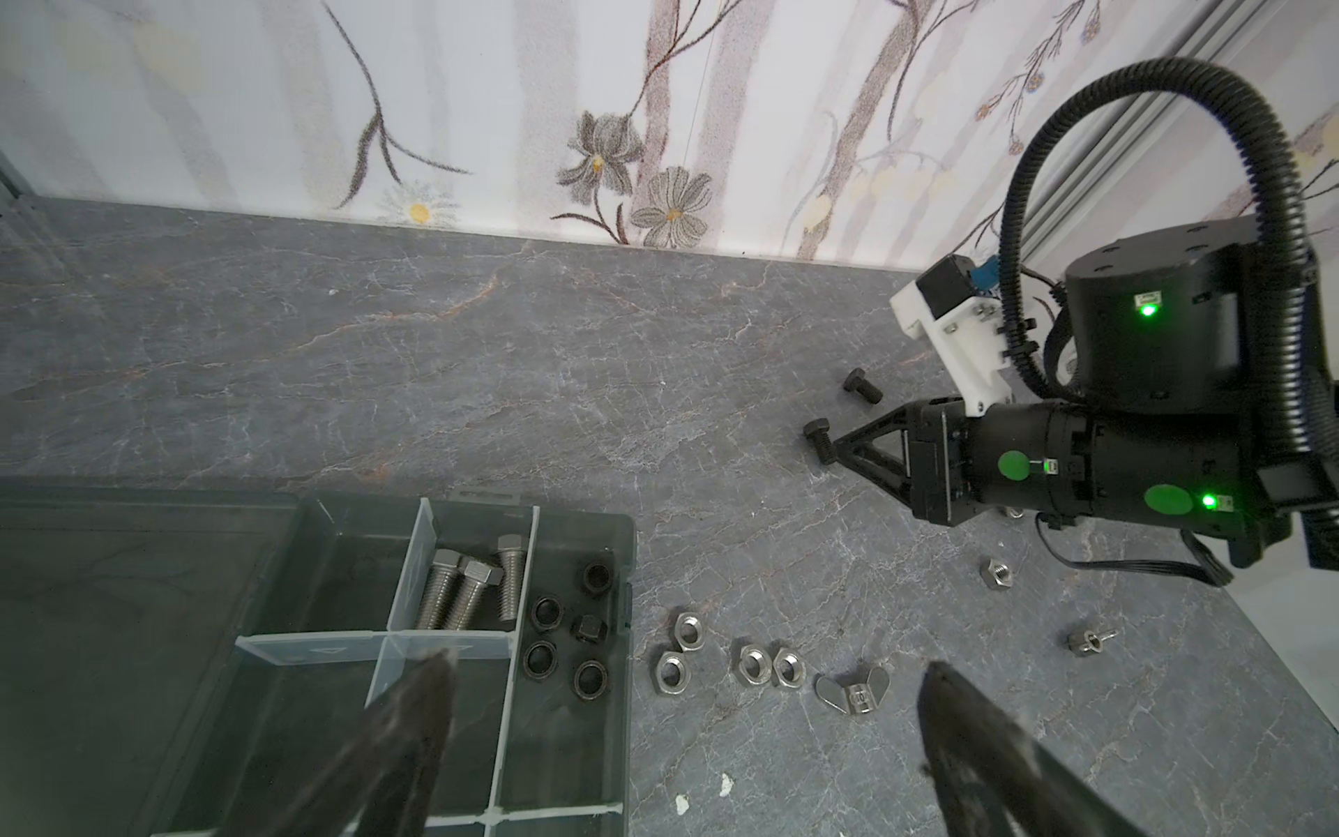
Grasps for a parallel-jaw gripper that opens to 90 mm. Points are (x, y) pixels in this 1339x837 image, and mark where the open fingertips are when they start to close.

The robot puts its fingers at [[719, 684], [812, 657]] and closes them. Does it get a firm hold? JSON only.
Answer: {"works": true}

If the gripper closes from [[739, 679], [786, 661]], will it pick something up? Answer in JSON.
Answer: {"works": false, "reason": "too_narrow"}

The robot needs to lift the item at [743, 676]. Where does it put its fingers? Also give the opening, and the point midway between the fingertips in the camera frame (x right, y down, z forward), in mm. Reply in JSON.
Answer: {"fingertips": [[764, 633], [770, 708]], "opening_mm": 45, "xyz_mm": [58, 170, 332]}

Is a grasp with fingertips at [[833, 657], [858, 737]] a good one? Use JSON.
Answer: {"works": true}

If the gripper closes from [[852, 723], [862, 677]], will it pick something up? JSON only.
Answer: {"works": false, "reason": "finger_hits_object"}

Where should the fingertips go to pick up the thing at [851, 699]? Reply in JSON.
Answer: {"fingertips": [[850, 656], [870, 735]]}

